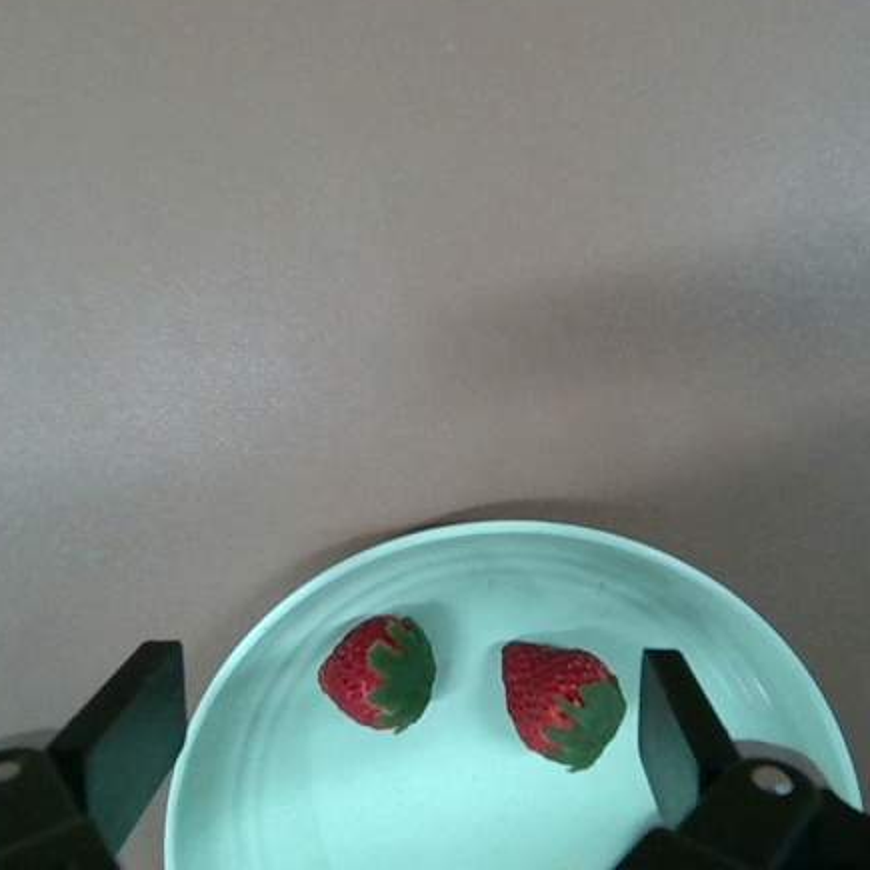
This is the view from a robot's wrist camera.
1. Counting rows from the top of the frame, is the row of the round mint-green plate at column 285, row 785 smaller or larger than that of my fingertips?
larger
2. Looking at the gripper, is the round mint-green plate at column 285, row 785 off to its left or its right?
left
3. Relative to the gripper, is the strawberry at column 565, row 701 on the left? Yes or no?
no
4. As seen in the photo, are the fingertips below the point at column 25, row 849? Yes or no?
no
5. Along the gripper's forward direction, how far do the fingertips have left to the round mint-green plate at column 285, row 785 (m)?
0.068 metres
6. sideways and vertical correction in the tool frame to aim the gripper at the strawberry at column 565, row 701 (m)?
0.038 metres right / 0.025 metres down
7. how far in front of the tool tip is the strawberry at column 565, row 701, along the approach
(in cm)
4.6 centimetres
